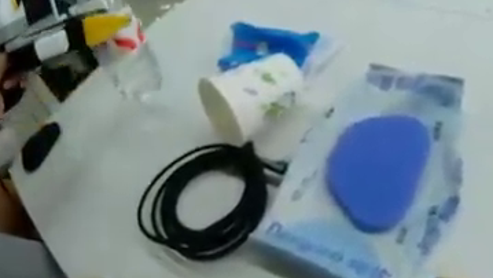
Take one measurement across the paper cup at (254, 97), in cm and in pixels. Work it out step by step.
Actual size ~ 5.8 cm
Edge pixels: (244, 64), (264, 126)
Size in pixels = sqrt((264 - 244)**2 + (126 - 64)**2) = 65 px
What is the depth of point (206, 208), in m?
0.240
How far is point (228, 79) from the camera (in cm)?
23.7
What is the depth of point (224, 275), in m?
0.198
